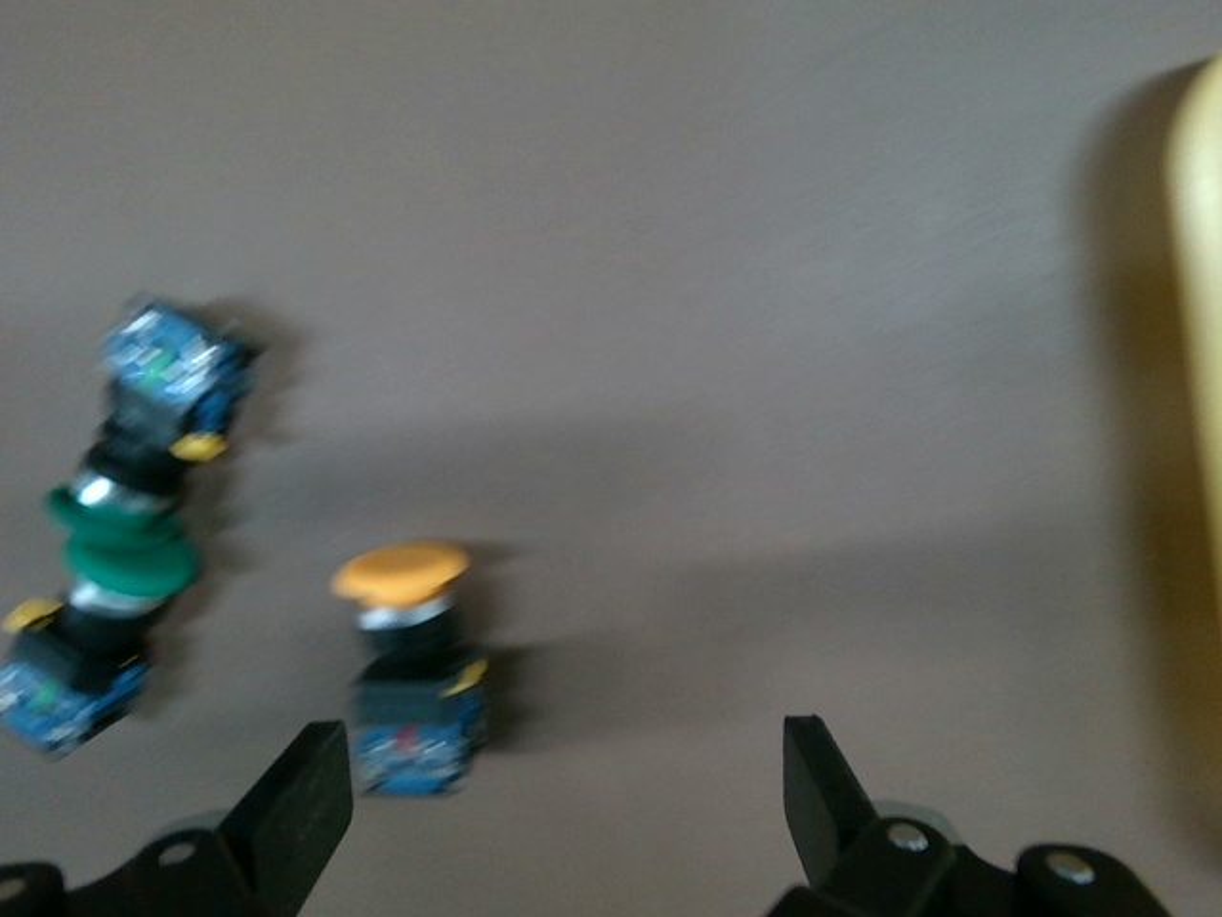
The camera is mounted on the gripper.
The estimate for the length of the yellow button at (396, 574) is 0.039 metres.
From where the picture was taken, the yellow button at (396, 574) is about 0.233 metres away.
